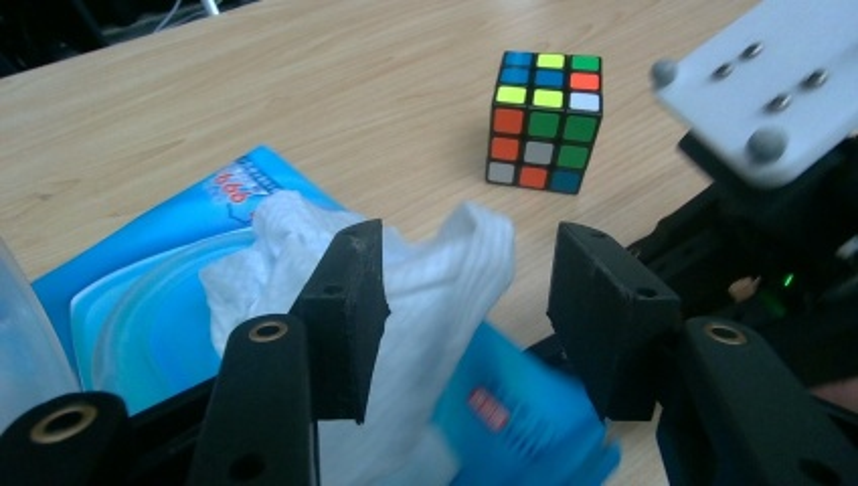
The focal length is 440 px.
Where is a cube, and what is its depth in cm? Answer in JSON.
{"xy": [547, 102], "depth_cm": 22.4}
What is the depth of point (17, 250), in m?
0.265
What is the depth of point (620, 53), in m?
0.351
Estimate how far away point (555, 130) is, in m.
0.229
